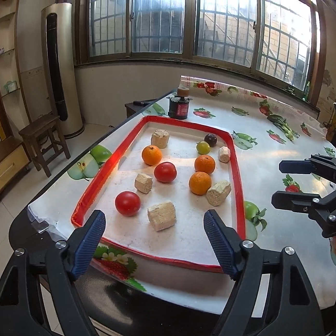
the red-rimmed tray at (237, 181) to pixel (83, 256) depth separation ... 17.3cm.
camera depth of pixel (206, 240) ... 18.2cm.
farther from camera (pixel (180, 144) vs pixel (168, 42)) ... Pixel (168, 42).
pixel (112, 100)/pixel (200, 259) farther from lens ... Pixel (112, 100).
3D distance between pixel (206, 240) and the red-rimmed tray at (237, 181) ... 10.9cm.
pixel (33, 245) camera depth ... 13.3cm.
